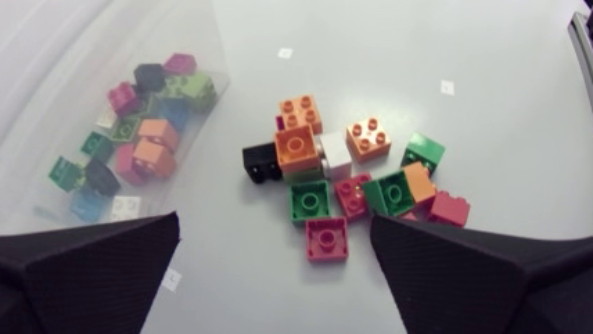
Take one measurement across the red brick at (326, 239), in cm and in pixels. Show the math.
True size ≈ 3.2 cm
Opposite edges: (307, 241), (347, 238)
Size in the image = √((347 - 307)² + (241 - 238)²) = 40 px
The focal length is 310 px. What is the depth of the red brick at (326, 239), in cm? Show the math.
Depth = focal length · true size / size in the image = 310 · 3.2 / 40 = 24.8 cm
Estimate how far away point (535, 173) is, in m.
0.233
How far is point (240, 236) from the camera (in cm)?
26.7
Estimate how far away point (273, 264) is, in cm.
24.9
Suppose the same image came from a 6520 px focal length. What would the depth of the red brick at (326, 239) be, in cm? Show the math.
Depth = focal length · true size / size in the image = 6520 · 3.2 / 40 = 521.6 cm
